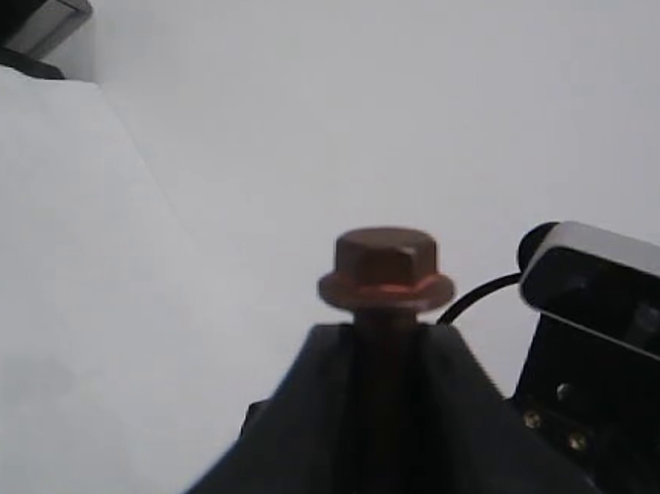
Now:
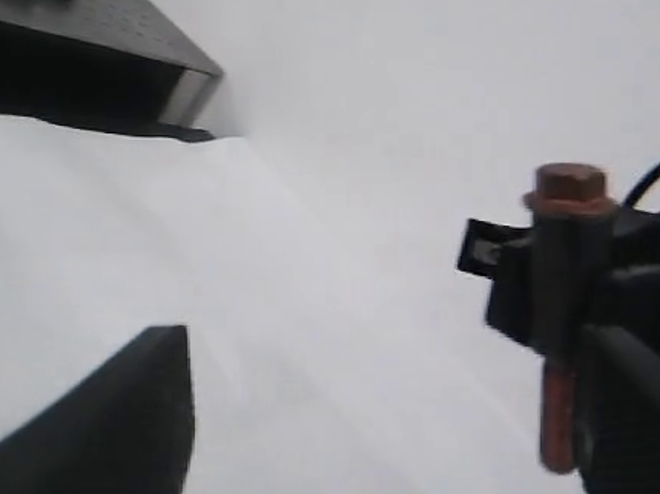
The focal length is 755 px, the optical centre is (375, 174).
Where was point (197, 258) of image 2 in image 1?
[6, 207]
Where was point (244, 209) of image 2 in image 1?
[78, 163]
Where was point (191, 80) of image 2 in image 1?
[52, 10]
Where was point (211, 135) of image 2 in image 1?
[60, 75]
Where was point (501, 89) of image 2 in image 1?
[373, 104]
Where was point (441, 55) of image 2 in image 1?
[323, 55]
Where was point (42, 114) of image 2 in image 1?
out of view
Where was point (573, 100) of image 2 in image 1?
[438, 132]
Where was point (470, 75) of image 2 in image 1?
[346, 83]
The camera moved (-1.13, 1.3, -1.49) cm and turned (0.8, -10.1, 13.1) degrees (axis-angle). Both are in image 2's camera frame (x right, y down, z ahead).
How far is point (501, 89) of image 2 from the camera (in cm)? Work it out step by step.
Same point in image 1: (373, 104)
Lens distortion: small
With the camera's turn undone = (373, 104) rotated by (-0.8, 10.1, -13.1) degrees = (491, 101)
Parallax in y = 101 - 89 = 12 px
Pixels from centre = 101 - 174 = -73 px
Depth = (focal length · move down - pixels from centre · move ahead) / parallax = (755 · 1.3 - (-73) · (-1.49)) / 12 = (981.5 - 108.77) / 12 = 872.73 / 12 = 72.7 cm
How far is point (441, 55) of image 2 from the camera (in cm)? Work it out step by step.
Same point in image 1: (323, 55)
Lens distortion: small
With the camera's turn undone = (323, 55) rotated by (-0.8, 10.1, -13.1) degrees = (431, 65)
Parallax in x = 431 - 441 = -10 px
Pixels from centre = 431 - 375 = 56 px
Depth = (focal length · move right - pixels from centre · move ahead) / parallax = (755 · (-1.13) - 56 · (-1.49)) / (-10) = (-853.15 - (-83.44)) / (-10) = -769.71 / (-10) = 77.0 cm
